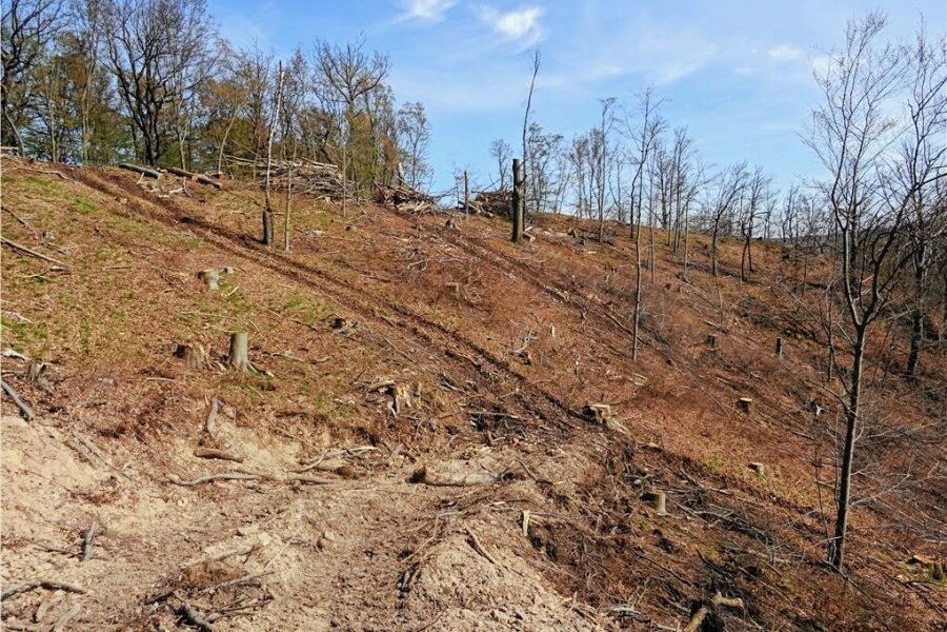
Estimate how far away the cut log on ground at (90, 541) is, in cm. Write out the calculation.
Endpoints: (94, 521), (84, 560)
Actual size ≈ 33.4 cm
Size in pixels = √((94 - 84)² + (560 - 521)²) = 40 px
Focal length ≈ 520 px
Depth = focal length · actual size / size in pixels = 520 · 33.4 / 40 = 434.2 cm
